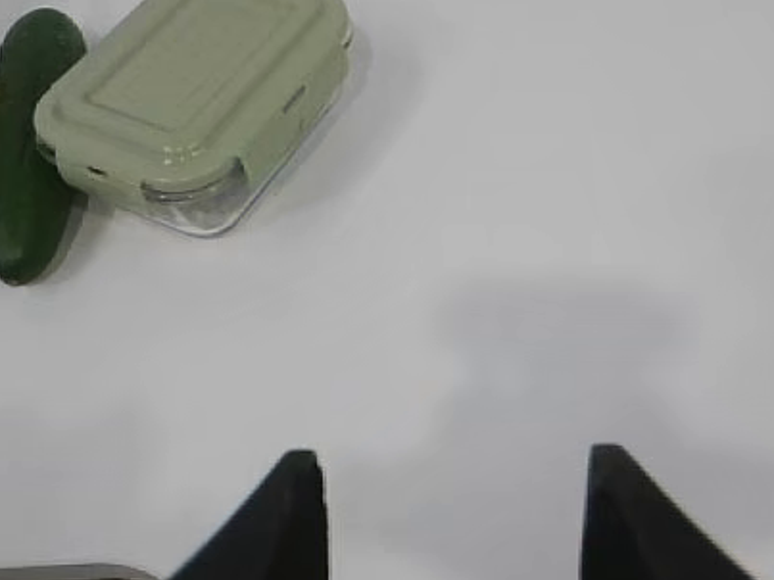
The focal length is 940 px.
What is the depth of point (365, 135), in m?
0.472
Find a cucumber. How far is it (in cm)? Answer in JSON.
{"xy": [24, 194], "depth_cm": 41.5}
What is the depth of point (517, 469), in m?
0.365
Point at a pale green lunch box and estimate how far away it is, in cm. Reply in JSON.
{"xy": [181, 114], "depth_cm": 40.2}
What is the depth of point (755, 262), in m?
0.415
